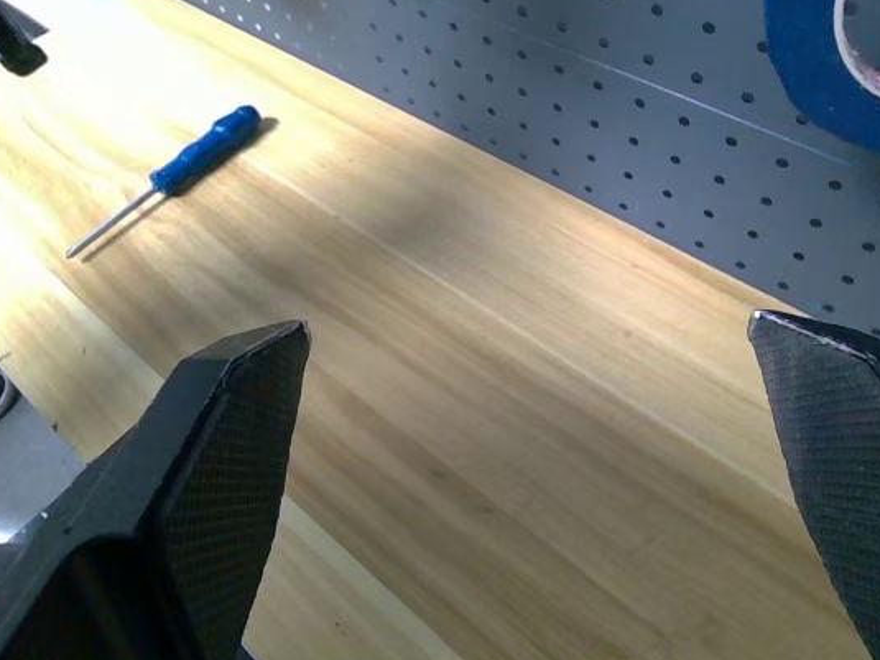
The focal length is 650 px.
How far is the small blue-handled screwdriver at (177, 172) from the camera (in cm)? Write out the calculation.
True span ≈ 15.7 cm
Edge pixels: (67, 257), (257, 112)
Span in pixels = √((257 - 67)² + (257 - 112)²) = 239 px
Depth = focal length × true span / span in pixels = 650 × 15.7 / 239 = 42.7 cm
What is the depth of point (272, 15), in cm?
52.1
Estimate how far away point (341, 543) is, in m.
0.289
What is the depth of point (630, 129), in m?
0.352
